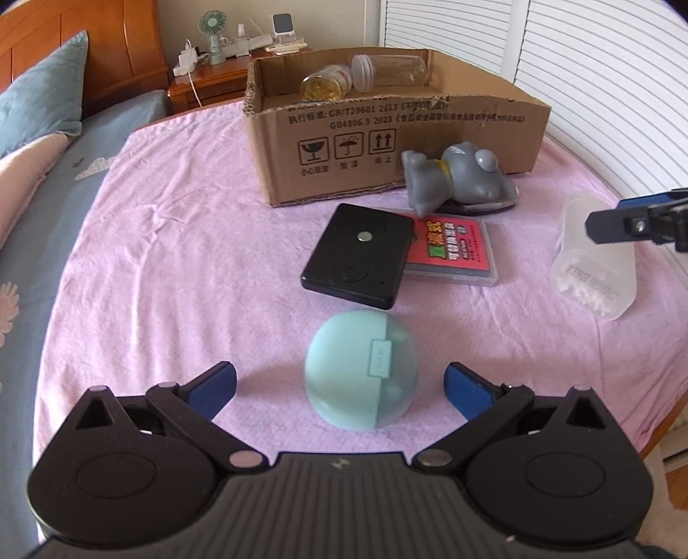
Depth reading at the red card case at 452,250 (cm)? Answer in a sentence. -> I'd estimate 18.8 cm.
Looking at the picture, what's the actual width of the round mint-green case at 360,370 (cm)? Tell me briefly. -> Roughly 5.0 cm.
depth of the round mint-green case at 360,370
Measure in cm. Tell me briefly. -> Approximately 13.2 cm.
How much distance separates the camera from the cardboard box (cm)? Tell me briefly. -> Maybe 19.9 cm.
